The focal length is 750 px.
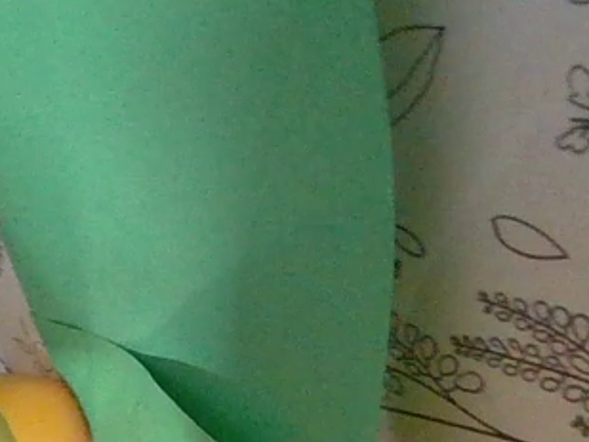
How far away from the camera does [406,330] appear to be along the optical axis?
8.3cm

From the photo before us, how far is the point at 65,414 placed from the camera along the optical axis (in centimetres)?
14.7

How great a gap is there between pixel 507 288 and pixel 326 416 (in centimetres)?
2.9

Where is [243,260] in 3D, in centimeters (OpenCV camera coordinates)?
(-0.6, 0.5, 9.2)

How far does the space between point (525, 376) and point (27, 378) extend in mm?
114

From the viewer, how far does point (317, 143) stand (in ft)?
0.26

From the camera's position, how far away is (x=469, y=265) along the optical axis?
0.245 feet

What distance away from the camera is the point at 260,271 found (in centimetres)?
9.0

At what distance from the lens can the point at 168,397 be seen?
0.368 feet

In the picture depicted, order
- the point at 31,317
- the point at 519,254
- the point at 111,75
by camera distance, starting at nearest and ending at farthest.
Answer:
the point at 519,254
the point at 111,75
the point at 31,317

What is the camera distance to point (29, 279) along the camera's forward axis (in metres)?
0.14

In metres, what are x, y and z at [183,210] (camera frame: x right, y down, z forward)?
(-0.015, -0.001, 0.097)

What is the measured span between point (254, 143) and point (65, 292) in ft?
0.20

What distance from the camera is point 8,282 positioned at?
15.8cm

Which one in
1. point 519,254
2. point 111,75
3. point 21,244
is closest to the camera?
point 519,254

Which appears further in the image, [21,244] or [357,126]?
[21,244]

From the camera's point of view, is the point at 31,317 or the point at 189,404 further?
the point at 31,317

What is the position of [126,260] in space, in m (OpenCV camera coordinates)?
(-0.025, 0.006, 0.110)

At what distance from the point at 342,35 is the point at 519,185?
2.2 cm

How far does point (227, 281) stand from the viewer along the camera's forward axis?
9.5 cm

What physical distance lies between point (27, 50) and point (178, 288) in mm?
43

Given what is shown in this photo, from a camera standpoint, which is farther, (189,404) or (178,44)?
(189,404)

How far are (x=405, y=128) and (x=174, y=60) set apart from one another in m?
0.03
